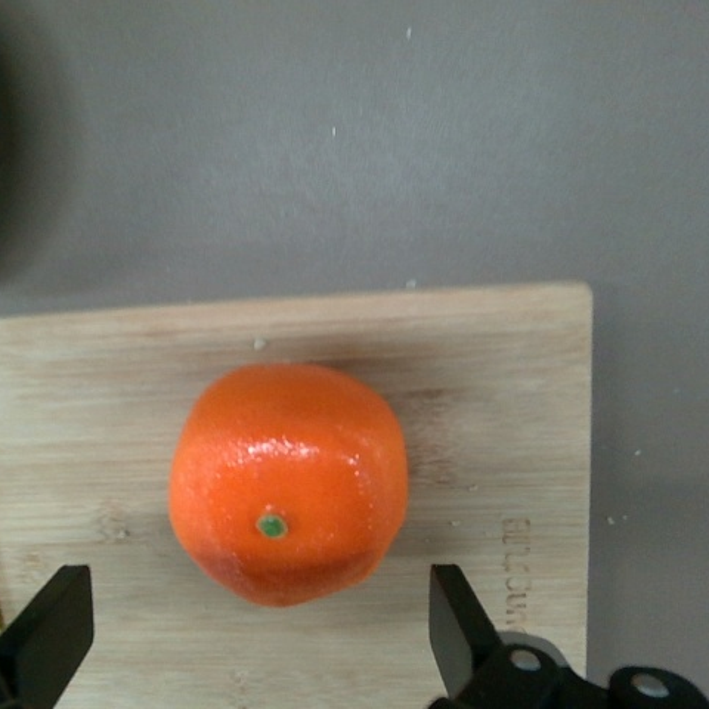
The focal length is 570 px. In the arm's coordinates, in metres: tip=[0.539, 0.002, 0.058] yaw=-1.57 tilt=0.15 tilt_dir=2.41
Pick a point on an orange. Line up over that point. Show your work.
Orange: at (288, 483)
Where the gripper would land: (262, 577)
Offset right in the picture ~ 0.008 m
Offset up in the picture ~ 0.030 m
Picture right, in the arm's axes = (cos(yaw), sin(yaw)) = (cos(-1.57), sin(-1.57)) = (0.001, -1.000)
Picture up, in the arm's axes = (-sin(yaw), cos(yaw)) = (1.000, 0.001)
Move = offset right * picture right + offset up * picture up = 0.008 * (0.001, -1.000) + 0.030 * (1.000, 0.001) = (0.030, -0.008) m
Target = tip + move = (0.539, 0.002) + (0.030, -0.008) = (0.569, -0.006) m
Distance to move = sqrt(0.030**2 + (-0.008)**2) = 0.031 m
Lined up already (within 0.02 m)? 0.031 >= 0.02, so no
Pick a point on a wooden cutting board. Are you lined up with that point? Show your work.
Wooden cutting board: at (79, 398)
Where the gripper would land: (262, 577)
Offset right in the picture ~ -0.077 m
Offset up in the picture ~ 0.039 m
Picture right, in the arm's axes = (cos(yaw), sin(yaw)) = (cos(-1.57), sin(-1.57)) = (0.001, -1.000)
Picture up, in the arm's axes = (-sin(yaw), cos(yaw)) = (1.000, 0.001)
Move = offset right * picture right + offset up * picture up = -0.077 * (0.001, -1.000) + 0.039 * (1.000, 0.001) = (0.039, 0.077) m
Target = tip + move = (0.539, 0.002) + (0.039, 0.077) = (0.578, 0.079) m
Distance to move = sqrt(0.039**2 + 0.077**2) = 0.086 m
Lined up (within 0.02 m)? 0.086 >= 0.02, so no
